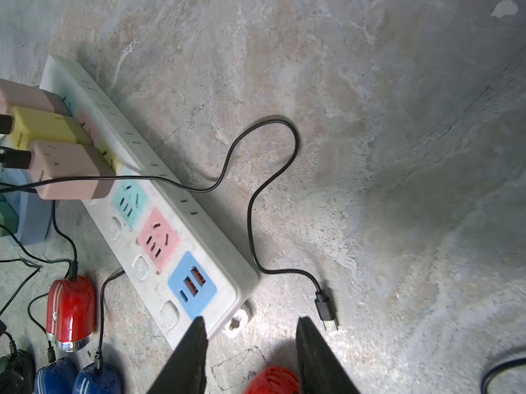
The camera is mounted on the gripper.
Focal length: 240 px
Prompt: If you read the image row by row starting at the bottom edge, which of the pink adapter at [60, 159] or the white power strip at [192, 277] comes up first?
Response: the white power strip

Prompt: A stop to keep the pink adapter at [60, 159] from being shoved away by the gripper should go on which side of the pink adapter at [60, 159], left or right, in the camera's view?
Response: left

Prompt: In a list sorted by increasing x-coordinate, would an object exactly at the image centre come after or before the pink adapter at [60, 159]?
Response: after

